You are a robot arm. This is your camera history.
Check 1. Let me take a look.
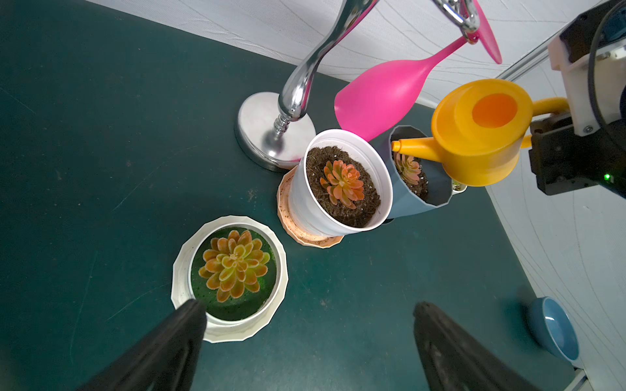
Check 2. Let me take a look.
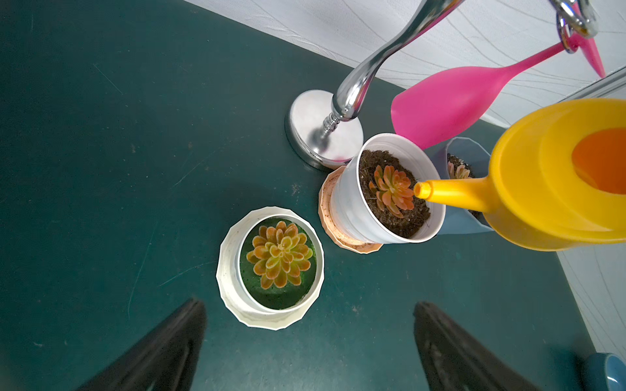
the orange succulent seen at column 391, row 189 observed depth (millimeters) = 262
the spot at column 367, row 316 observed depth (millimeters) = 315
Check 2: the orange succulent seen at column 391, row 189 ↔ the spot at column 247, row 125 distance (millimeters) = 233
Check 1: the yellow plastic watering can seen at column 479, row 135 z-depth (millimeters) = 243
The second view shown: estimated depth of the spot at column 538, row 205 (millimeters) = 143
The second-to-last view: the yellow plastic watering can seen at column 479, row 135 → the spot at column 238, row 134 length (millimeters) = 326
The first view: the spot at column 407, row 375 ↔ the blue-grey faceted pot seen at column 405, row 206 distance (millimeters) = 242
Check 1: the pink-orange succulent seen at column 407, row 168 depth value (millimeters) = 349
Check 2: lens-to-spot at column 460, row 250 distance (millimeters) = 433
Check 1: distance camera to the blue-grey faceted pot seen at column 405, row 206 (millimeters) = 326
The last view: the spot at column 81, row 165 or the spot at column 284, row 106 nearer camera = spot at column 81, row 165
